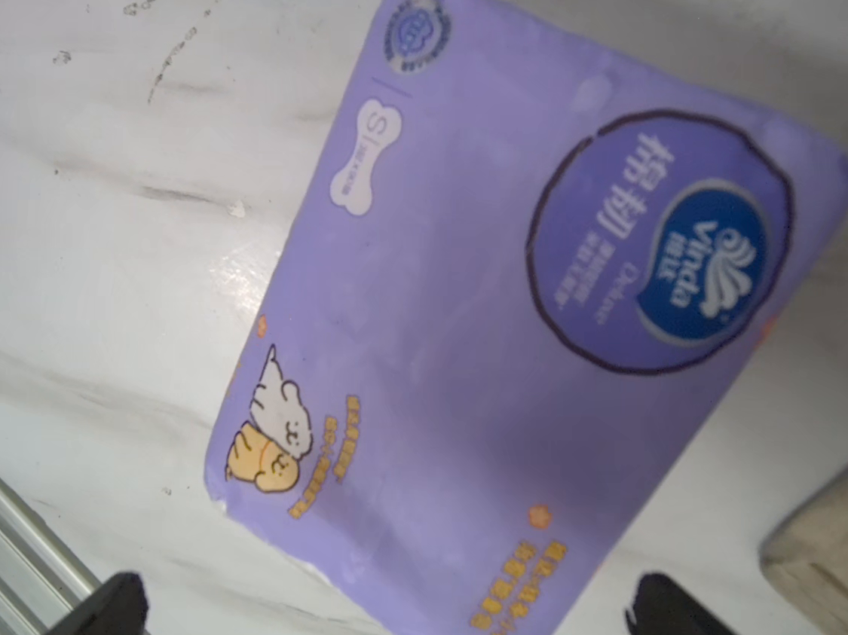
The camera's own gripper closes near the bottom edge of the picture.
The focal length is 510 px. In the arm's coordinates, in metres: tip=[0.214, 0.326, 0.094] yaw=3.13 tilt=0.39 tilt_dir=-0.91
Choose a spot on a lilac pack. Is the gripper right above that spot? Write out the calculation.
Lilac pack: at (566, 223)
Where the gripper would land: (415, 536)
Gap right in the picture ~ 0.029 m
Gap up in the picture ~ 0.067 m
Picture right, in the arm's axes = (cos(yaw), sin(yaw)) = (cos(3.13), sin(3.13)) = (-1.000, 0.012)
Picture up, in the arm's axes = (-sin(yaw), cos(yaw)) = (-0.012, -1.000)
Move = gap right * picture right + gap up * picture up = 0.029 * (-1.000, 0.012) + 0.067 * (-0.012, -1.000) = (-0.030, -0.067) m
Goal = tip + move = (0.214, 0.326) + (-0.030, -0.067) = (0.184, 0.259) m
Distance to move = sqrt((-0.030)**2 + (-0.067)**2) = 0.073 m
Lined up (within 0.02 m)? 0.073 >= 0.02, so no
